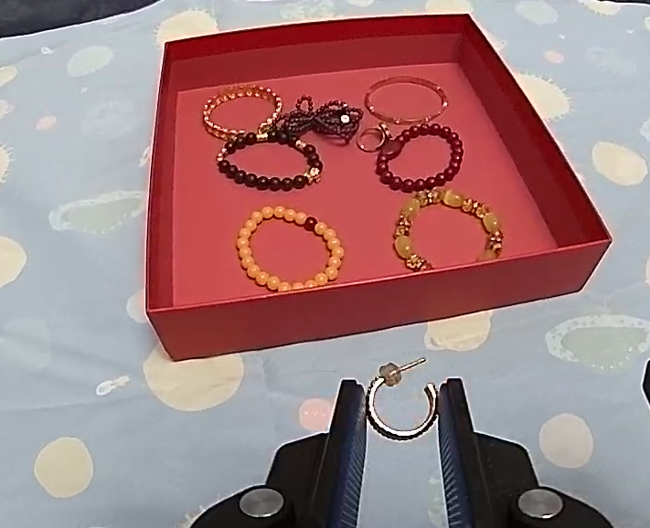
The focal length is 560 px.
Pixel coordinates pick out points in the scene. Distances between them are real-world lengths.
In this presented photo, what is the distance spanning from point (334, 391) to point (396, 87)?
25.4 cm

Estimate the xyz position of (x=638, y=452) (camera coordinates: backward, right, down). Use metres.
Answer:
(-0.251, 0.162, 0.102)

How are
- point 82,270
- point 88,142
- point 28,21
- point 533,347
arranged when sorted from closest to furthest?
point 533,347, point 82,270, point 88,142, point 28,21

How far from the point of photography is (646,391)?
0.392 feet

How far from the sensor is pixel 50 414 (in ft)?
0.898

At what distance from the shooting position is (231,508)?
80mm

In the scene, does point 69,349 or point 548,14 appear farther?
point 548,14

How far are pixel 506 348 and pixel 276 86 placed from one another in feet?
0.878

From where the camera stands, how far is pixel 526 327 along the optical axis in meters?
0.300

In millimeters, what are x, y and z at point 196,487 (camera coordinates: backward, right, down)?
(-253, -65, 107)

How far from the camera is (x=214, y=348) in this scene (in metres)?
0.286

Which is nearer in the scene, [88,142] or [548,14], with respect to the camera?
[88,142]

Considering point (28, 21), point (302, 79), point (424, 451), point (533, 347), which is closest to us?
point (424, 451)

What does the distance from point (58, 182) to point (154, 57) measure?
0.157m

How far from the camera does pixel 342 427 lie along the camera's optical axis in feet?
0.335

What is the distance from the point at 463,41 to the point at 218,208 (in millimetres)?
240

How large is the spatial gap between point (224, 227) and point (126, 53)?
0.242 metres

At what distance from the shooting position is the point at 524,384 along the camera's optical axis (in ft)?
0.919

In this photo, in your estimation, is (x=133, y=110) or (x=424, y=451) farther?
(x=133, y=110)

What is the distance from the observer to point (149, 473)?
0.843 feet

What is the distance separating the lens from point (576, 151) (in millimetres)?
384

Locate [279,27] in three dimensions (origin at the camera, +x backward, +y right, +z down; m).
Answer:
(-0.397, -0.038, -0.177)

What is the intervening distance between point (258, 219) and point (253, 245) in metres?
0.017
